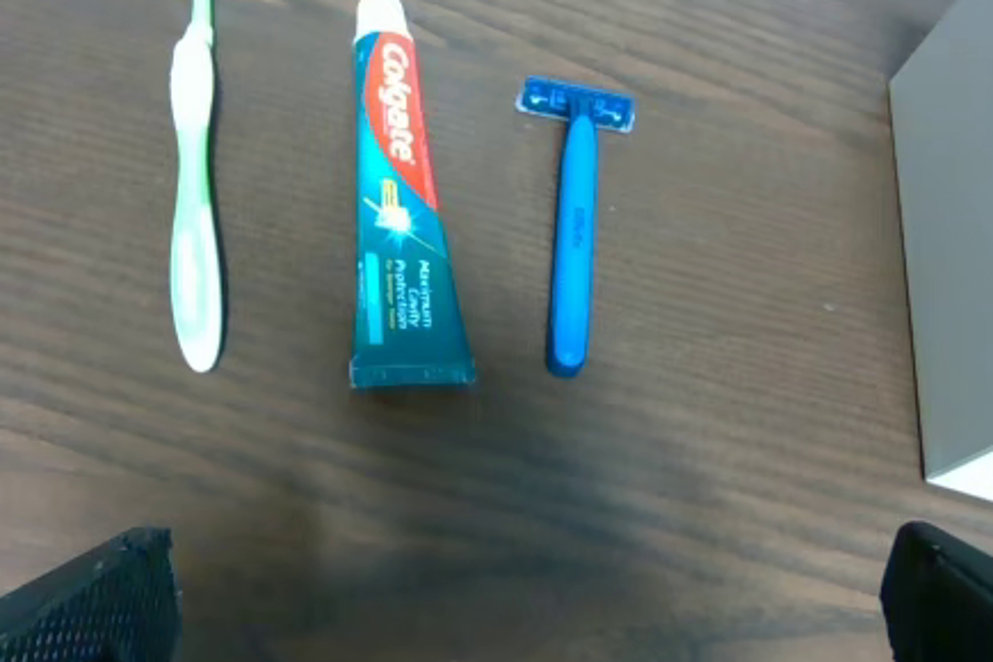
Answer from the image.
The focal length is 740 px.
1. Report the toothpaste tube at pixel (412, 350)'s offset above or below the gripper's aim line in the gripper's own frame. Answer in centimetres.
2.8 down
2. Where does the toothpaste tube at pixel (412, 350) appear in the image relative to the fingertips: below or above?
above
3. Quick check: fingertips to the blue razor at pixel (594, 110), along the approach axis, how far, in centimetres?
20.1
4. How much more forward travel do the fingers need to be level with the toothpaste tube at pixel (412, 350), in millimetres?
107
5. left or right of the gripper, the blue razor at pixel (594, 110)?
right
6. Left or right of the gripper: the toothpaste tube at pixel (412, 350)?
left
